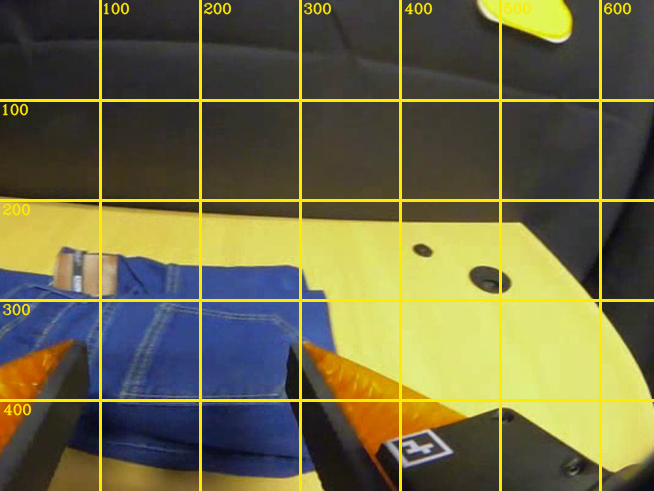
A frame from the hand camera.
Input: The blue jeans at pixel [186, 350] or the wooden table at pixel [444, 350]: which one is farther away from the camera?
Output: the wooden table
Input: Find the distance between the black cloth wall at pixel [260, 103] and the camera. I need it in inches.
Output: roughly 15.8 inches
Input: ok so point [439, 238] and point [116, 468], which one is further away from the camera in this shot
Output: point [439, 238]
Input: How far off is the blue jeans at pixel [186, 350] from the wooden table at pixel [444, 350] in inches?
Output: roughly 9.4 inches
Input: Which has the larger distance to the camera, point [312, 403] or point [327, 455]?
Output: point [312, 403]
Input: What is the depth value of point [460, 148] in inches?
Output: roughly 19.5 inches
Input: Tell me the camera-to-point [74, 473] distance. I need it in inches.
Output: roughly 7.5 inches
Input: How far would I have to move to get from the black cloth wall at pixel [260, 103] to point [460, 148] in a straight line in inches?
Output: roughly 10.8 inches
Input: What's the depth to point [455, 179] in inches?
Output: roughly 20.9 inches
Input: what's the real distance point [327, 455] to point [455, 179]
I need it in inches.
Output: roughly 19.3 inches
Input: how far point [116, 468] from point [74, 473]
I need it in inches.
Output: roughly 1.2 inches
